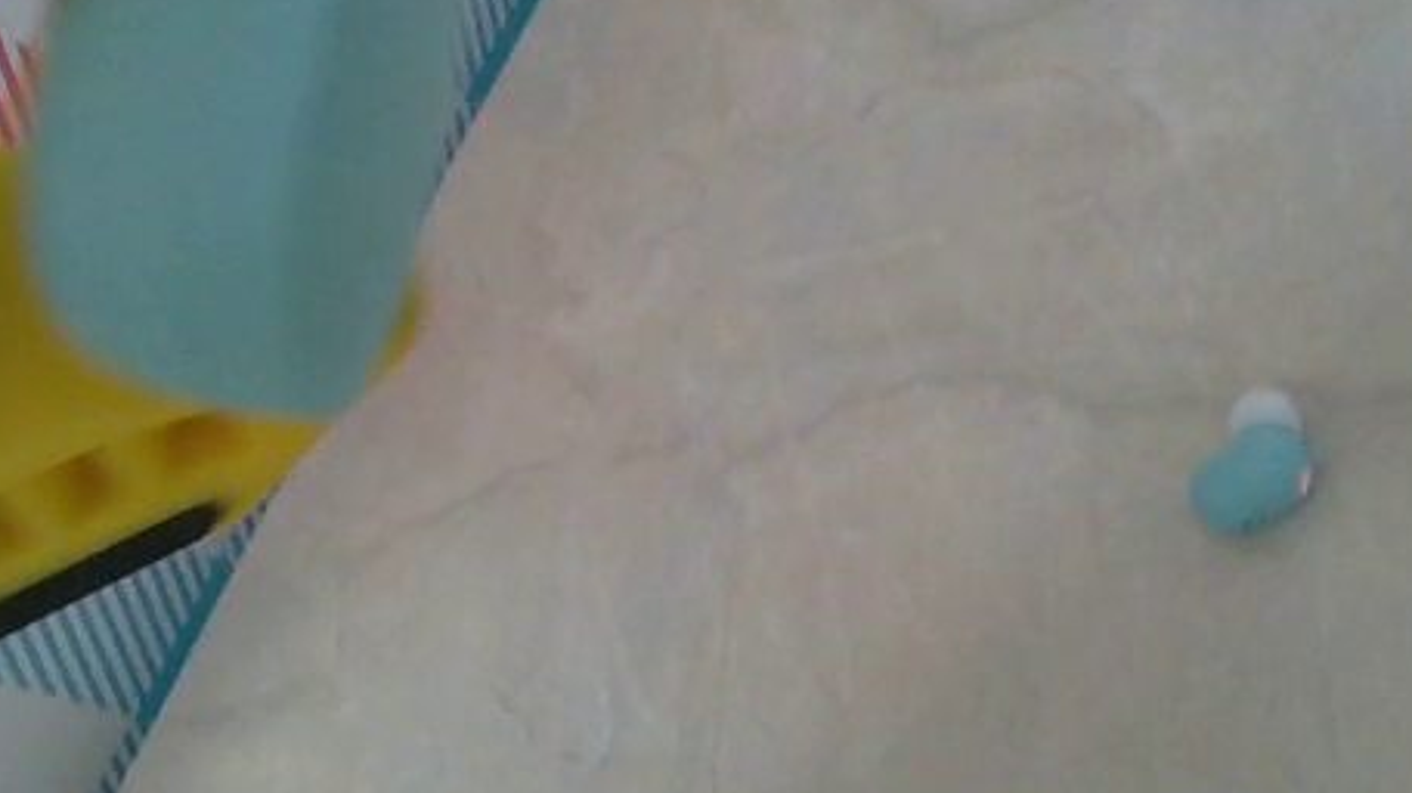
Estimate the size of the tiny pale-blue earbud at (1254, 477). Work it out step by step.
Real span ≈ 2.6 cm
Edges: (1221, 532), (1296, 410)
Span in the image = √((1296 - 1221)² + (532 - 410)²) = 143 px
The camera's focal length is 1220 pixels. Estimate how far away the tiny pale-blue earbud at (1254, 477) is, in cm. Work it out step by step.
Depth = focal length · real span / span in the image = 1220 · 2.6 / 143 = 22.2 cm
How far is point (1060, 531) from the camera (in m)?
0.251
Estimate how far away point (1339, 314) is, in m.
0.227
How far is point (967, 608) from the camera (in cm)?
26.0
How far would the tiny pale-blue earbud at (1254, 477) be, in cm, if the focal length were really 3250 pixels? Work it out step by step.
Depth = focal length · real span / span in the image = 3250 · 2.6 / 143 = 59.1 cm
